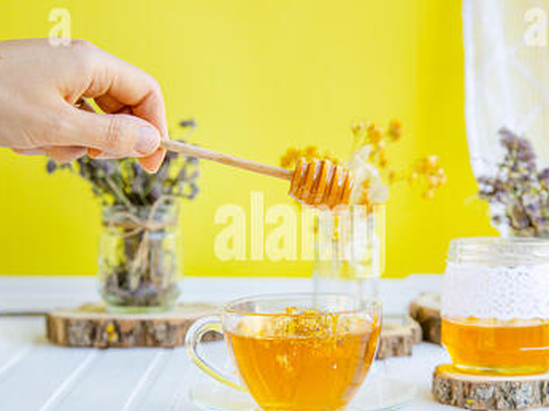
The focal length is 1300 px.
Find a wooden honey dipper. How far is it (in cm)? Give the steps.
Pixel: (302, 178)
Opposite edges: (161, 143), (351, 191)
Size in the image = √((351 − 161)² + (191 − 143)²) = 196 px
Actual size ≈ 12.2 cm
Distance = focal length × actual size / size in the image = 1300 × 12.2 / 196 = 80.9 cm
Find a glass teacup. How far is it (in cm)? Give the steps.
Pixel: (295, 348)
Opposite edges: (188, 349), (375, 348)
Size in the image = √((375 − 188)² + (349 − 348)²) = 187 px
Actual size ≈ 11.1 cm
Distance = focal length × actual size / size in the image = 1300 × 11.1 / 187 = 77.2 cm
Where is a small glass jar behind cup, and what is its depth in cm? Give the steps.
Pixel: (503, 305)
Opposite edges: (502, 238), (503, 375)
Size in the image = √((503 − 502)² + (375 − 238)²) = 137 px
Actual size ≈ 8.8 cm
Distance = focal length × actual size / size in the image = 1300 × 8.8 / 137 = 83.5 cm
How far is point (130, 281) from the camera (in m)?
1.103
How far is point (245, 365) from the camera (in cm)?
77.5
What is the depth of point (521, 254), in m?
0.843
